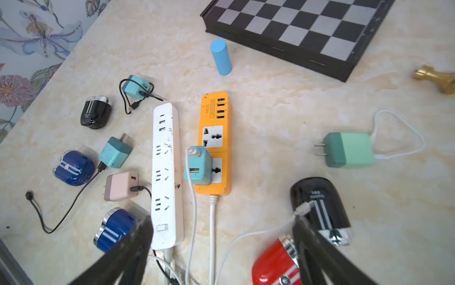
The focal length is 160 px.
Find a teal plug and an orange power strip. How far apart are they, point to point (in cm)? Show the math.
Teal plug: at (199, 161), depth ~ 19.4 cm
Orange power strip: at (215, 123), depth ~ 26.1 cm
Difference in the image plane ~ 5.2 cm
Depth difference = 26.1 - 19.4 = 6.7 cm
Distance = sqrt(difference in the image plane**2 + depth difference**2) = sqrt(5.2**2 + 6.7**2) = 8.5 cm
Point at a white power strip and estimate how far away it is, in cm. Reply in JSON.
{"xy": [166, 177], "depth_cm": 25.6}
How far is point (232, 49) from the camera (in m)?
0.354
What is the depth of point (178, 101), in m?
0.340
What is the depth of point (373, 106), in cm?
24.1
